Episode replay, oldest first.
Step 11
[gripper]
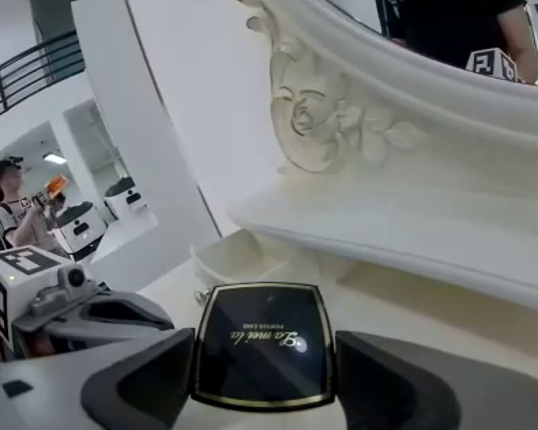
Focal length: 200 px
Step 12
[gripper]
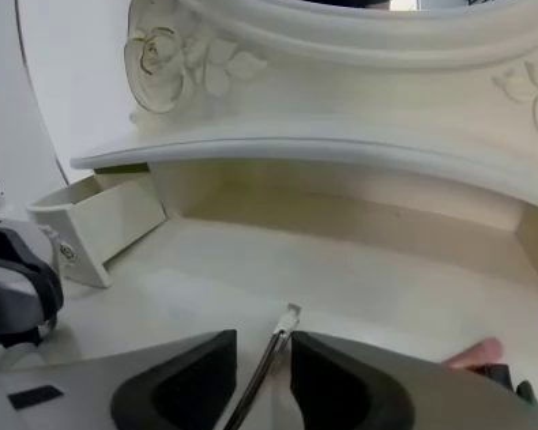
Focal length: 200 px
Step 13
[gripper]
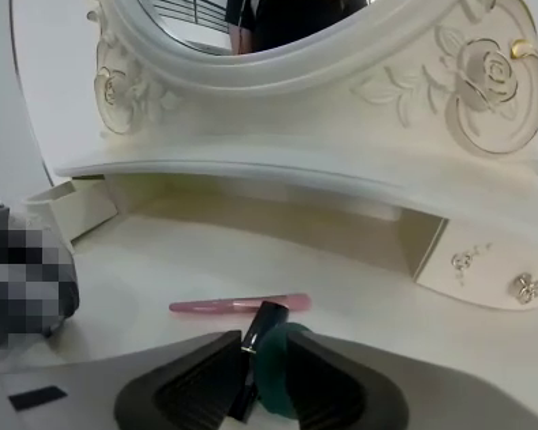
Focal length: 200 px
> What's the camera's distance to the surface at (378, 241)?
20.5 centimeters
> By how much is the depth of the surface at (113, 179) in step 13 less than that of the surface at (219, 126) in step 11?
27.8 centimeters
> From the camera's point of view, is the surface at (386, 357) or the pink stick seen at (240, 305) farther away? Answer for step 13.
the pink stick seen at (240, 305)
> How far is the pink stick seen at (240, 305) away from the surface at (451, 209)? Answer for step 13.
16.0 centimeters
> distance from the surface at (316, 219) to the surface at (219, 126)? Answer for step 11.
45.8 centimeters
